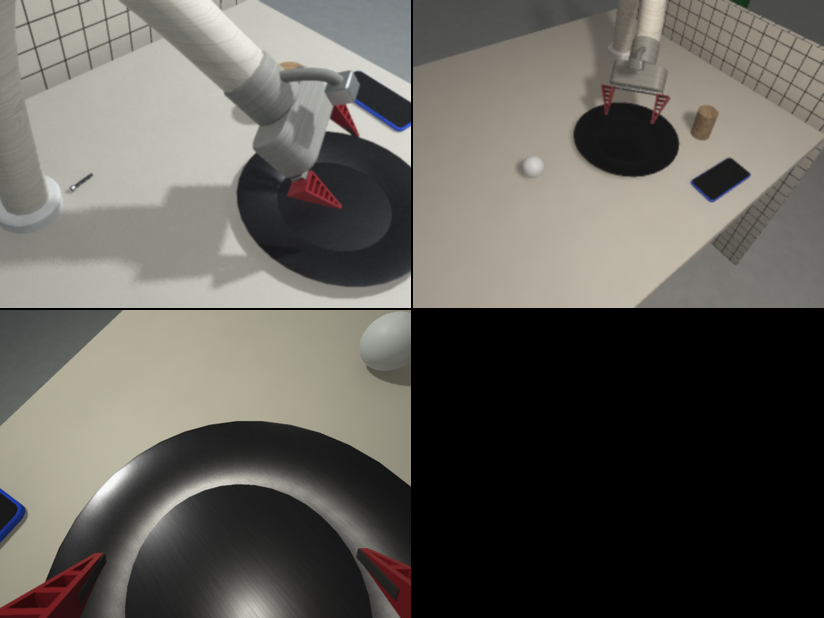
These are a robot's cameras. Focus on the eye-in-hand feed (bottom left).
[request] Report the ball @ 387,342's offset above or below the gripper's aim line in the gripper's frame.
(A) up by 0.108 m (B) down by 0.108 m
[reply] (A)
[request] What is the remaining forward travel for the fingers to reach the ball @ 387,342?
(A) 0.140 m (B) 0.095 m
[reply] (A)
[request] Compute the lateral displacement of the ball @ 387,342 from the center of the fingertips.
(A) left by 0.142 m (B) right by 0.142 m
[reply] (B)
